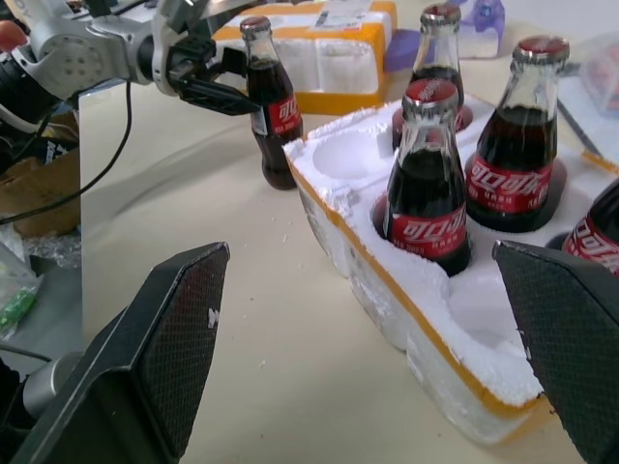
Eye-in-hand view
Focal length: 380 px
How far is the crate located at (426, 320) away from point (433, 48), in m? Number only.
0.213
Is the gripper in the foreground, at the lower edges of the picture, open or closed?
The gripper in the foreground is open.
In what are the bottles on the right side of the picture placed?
In a white foam holder
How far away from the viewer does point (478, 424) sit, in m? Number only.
0.207
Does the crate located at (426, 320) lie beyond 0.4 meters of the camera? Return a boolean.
false
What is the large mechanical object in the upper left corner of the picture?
A robotic arm
